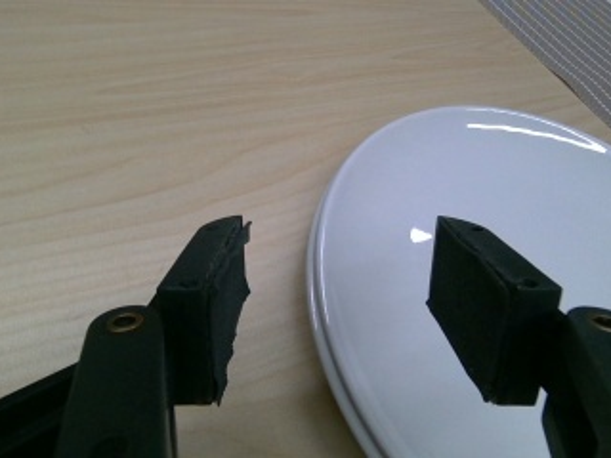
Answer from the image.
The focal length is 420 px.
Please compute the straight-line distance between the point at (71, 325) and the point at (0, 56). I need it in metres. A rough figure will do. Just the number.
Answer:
0.16
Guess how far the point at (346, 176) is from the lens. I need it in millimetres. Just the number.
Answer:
169
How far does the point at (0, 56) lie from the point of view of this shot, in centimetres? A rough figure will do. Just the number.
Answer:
21
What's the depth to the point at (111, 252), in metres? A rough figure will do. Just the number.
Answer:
0.16
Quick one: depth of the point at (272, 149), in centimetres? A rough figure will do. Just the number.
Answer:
20
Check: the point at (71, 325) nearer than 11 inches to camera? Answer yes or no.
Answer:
Yes
